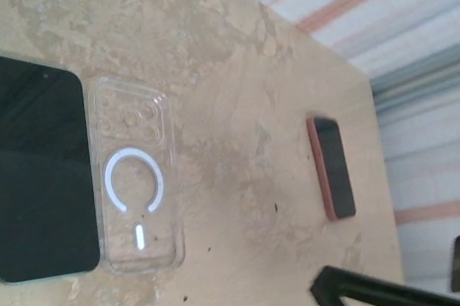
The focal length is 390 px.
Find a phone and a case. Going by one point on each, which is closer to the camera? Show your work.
Phone: at (34, 134), depth ~ 25.5 cm
Case: at (131, 131), depth ~ 32.2 cm
Depths: 25.5 < 32.2
Closer to the camera: phone
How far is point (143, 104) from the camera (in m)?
0.338
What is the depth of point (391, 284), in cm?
21.7
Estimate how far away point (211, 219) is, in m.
0.367
